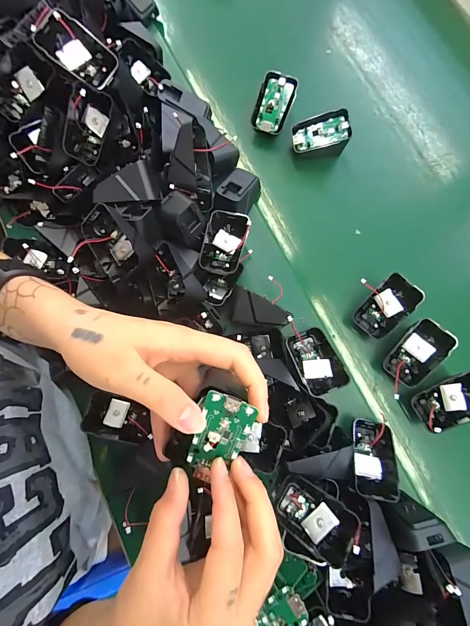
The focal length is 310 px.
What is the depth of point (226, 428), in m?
0.189
